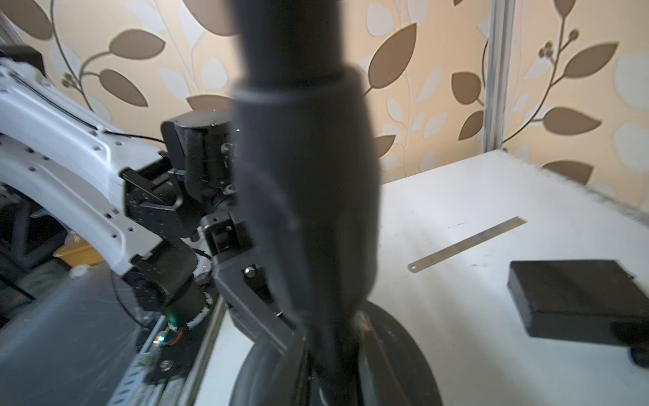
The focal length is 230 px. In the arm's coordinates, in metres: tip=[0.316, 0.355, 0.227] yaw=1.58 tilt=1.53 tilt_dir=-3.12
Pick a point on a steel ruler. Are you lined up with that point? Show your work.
Steel ruler: at (467, 242)
Spot straight below the gripper: below the image
Error right in the image ≈ 0.187 m
Error up in the image ≈ 0.252 m
Image right, in the arm's axes = (cos(yaw), sin(yaw)) = (cos(1.58), sin(1.58)) = (-0.009, 1.000)
Image up, in the arm's axes = (-sin(yaw), cos(yaw)) = (-1.000, -0.009)
Move = error right × image right + error up × image up = 0.187 × (-0.009, 1.000) + 0.252 × (-1.000, -0.009) = (-0.254, 0.185) m
New position = tip + move = (0.316, 0.355) + (-0.254, 0.185) = (0.062, 0.540) m
Length of the move = √((-0.254)² + 0.185²) = 0.314 m
Lined up (within 0.02 m)? 0.314 ≥ 0.02, so no
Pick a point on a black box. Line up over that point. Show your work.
Black box: at (579, 298)
Spot straight below the gripper: below the image
Error right in the image ≈ 0.224 m
Error up in the image ≈ 0.103 m
Image right, in the arm's axes = (cos(yaw), sin(yaw)) = (cos(1.58), sin(1.58)) = (-0.009, 1.000)
Image up, in the arm's axes = (-sin(yaw), cos(yaw)) = (-1.000, -0.009)
Move = error right × image right + error up × image up = 0.224 × (-0.009, 1.000) + 0.103 × (-1.000, -0.009) = (-0.105, 0.223) m
New position = tip + move = (0.316, 0.355) + (-0.105, 0.223) = (0.211, 0.578) m
Length of the move = √((-0.105)² + 0.223²) = 0.246 m
Already lined up (within 0.02 m)? 0.246 ≥ 0.02, so no
